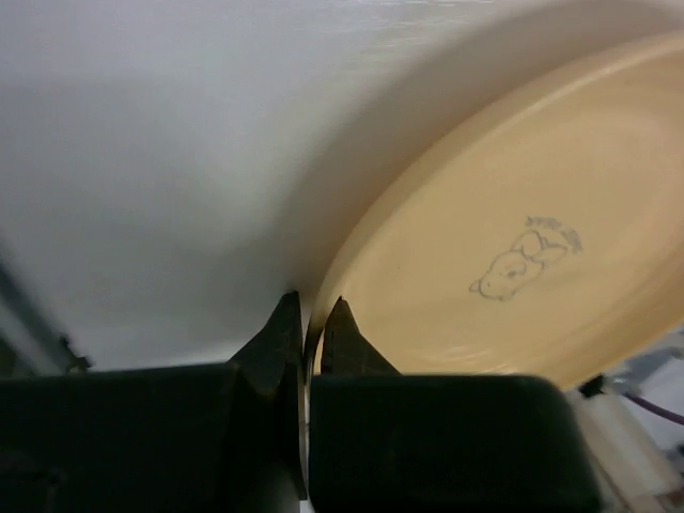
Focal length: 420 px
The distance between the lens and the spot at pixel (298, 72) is 93 mm.
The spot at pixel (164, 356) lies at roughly 151 mm from the camera.
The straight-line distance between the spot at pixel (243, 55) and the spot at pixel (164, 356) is 110 mm.
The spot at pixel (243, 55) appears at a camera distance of 87 mm.
